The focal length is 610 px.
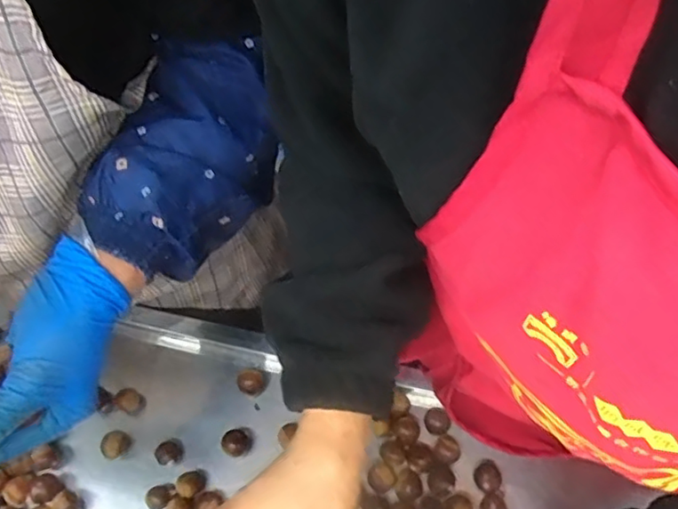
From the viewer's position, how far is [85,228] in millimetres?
399

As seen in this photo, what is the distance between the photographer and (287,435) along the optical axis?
1.704 ft

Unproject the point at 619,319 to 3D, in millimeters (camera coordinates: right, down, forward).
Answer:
(100, 23, 214)

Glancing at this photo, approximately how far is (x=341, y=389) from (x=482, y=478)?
20.8 centimetres

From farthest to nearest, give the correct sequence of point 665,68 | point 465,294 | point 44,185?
1. point 44,185
2. point 465,294
3. point 665,68

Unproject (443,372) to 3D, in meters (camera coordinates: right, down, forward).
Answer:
(0.084, 0.095, 0.485)

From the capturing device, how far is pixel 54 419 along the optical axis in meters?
0.38

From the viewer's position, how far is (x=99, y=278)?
381 mm

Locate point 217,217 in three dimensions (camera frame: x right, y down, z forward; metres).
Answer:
(-0.088, -0.027, 0.436)

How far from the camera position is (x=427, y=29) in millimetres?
199

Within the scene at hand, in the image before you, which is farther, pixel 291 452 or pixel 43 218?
pixel 43 218

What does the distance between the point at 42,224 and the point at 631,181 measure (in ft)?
1.23

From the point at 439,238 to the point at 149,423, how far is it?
19.43 inches

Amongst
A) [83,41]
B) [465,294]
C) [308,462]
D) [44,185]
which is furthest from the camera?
[83,41]

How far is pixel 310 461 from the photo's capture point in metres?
0.34

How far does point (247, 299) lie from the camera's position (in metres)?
0.68

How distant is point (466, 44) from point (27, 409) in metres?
0.32

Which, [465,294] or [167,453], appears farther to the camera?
[167,453]

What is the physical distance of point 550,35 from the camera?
179mm

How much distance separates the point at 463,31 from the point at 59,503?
19.68 inches

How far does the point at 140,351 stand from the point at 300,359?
0.37 metres

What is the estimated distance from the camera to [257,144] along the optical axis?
442 mm

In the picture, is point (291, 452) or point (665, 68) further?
point (291, 452)
